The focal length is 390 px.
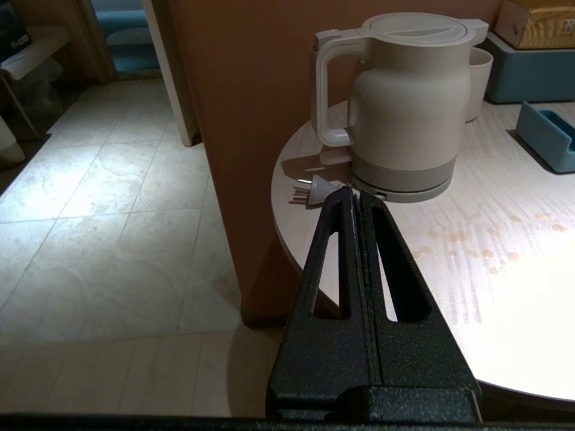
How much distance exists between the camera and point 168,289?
1369 mm

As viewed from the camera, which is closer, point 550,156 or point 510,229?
point 510,229

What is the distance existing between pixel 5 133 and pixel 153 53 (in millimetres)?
1399

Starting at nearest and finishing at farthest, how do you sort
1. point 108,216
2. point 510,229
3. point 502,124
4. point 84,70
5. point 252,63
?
point 510,229, point 502,124, point 252,63, point 108,216, point 84,70

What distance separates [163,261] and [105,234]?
0.31 m

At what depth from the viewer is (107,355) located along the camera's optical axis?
1.20 m

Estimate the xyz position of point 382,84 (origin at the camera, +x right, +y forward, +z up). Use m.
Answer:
(0.101, 0.407, 0.137)

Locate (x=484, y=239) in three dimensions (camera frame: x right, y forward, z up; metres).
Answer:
(0.223, 0.423, -0.027)

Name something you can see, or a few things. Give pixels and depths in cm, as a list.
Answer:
- kettle (403, 102): 40.4 cm

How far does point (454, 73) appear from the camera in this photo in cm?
39.8

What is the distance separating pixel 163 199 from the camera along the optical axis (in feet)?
5.76

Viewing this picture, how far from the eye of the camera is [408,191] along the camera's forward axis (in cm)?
46.8

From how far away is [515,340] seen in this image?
0.33 m

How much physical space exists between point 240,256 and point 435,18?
0.76m

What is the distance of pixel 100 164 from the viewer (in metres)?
2.01

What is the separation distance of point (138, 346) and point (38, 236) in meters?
0.74

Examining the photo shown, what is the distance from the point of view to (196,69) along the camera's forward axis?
0.73 m

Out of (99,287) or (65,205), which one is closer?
(99,287)
